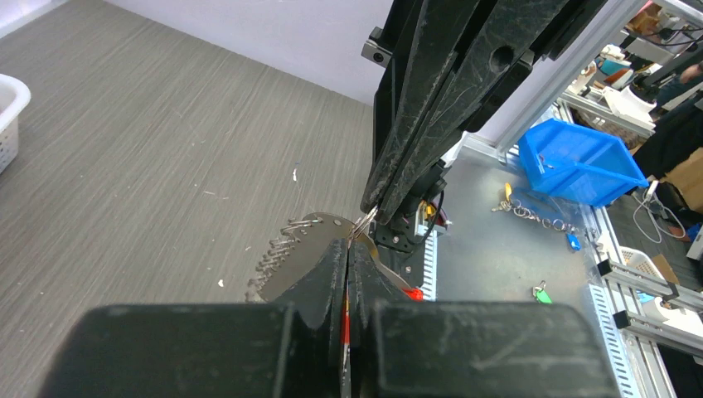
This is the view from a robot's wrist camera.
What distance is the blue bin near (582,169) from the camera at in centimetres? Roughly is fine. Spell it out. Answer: seventy-six centimetres
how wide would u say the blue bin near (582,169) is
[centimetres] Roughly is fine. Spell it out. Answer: eighteen centimetres
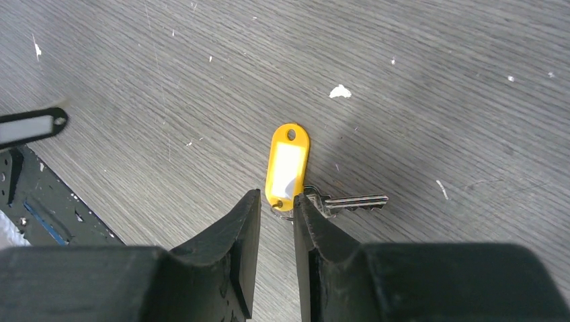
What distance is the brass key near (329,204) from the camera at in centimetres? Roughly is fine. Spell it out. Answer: fifteen centimetres
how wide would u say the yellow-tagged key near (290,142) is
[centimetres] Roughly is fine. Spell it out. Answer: two centimetres
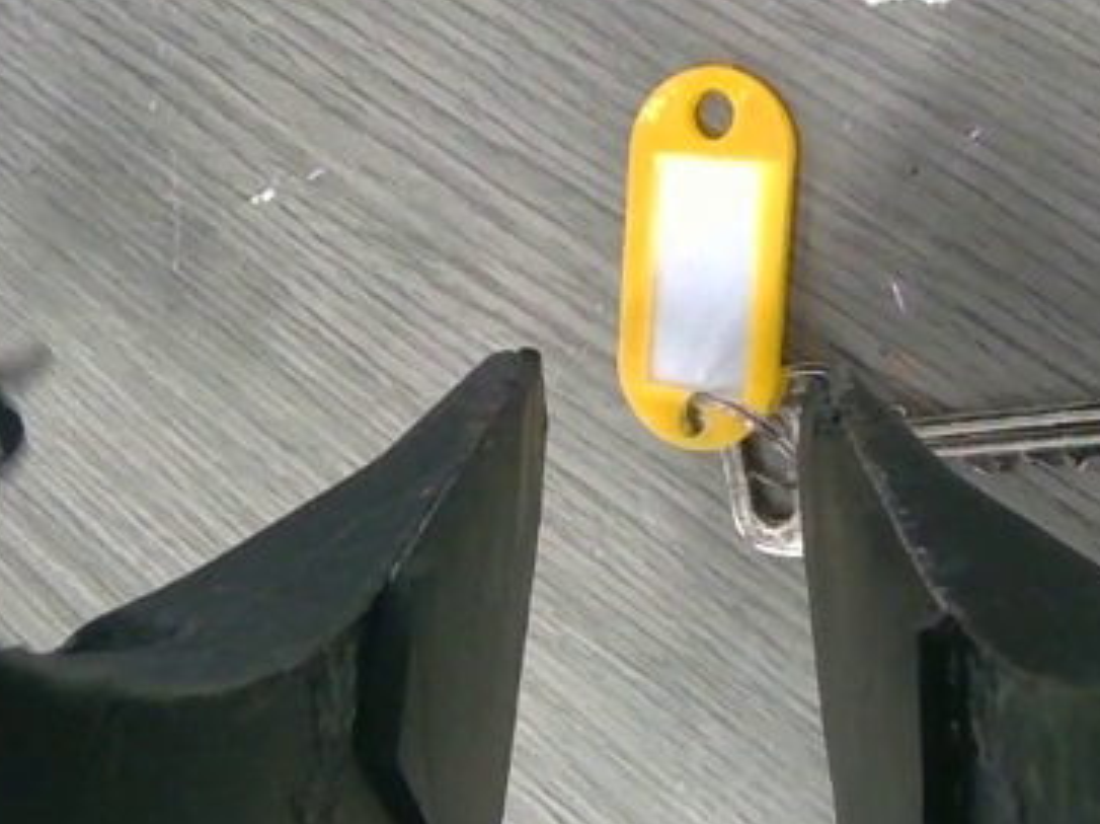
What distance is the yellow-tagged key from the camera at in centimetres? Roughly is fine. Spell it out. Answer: sixteen centimetres
